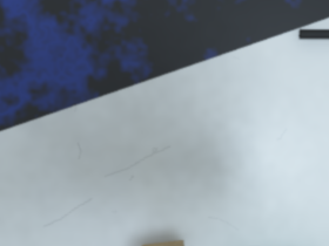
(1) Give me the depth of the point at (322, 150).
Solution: 24.5 cm
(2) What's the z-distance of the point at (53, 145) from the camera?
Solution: 27.1 cm
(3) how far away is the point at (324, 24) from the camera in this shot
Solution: 24.3 cm
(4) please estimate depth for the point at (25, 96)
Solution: 27.3 cm
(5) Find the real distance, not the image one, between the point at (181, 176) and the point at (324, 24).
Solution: 14.2 cm
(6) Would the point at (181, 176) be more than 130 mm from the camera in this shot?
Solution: yes
